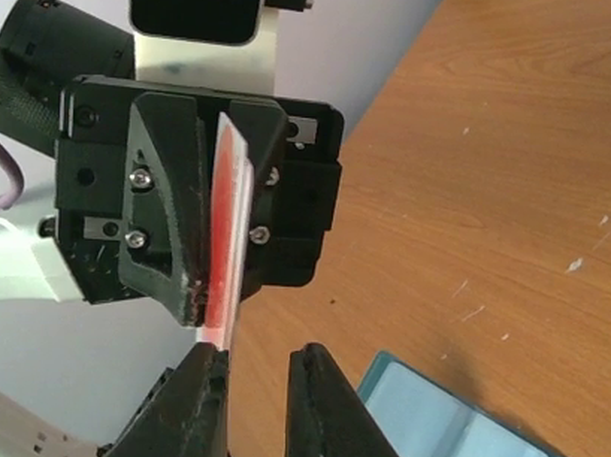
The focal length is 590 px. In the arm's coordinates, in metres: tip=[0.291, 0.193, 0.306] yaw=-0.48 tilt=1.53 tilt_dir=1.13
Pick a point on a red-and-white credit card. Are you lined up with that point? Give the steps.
Red-and-white credit card: at (223, 250)
Spot straight below the gripper: below the image
Offset right in the image ≈ -0.007 m
Offset up in the image ≈ 0.033 m
Image right, in the arm's axes = (cos(yaw), sin(yaw)) = (cos(-0.48), sin(-0.48)) = (0.887, -0.462)
Image up, in the arm's axes = (-sin(yaw), cos(yaw)) = (0.462, 0.887)
Move = offset right × image right + offset up × image up = -0.007 × (0.887, -0.462) + 0.033 × (0.462, 0.887) = (0.009, 0.033) m
Goal = tip + move = (0.291, 0.193) + (0.009, 0.033) = (0.300, 0.226) m
Distance to move = √(0.009² + 0.033²) = 0.034 m
Lined up (within 0.02 m)? 0.034 ≥ 0.02, so no
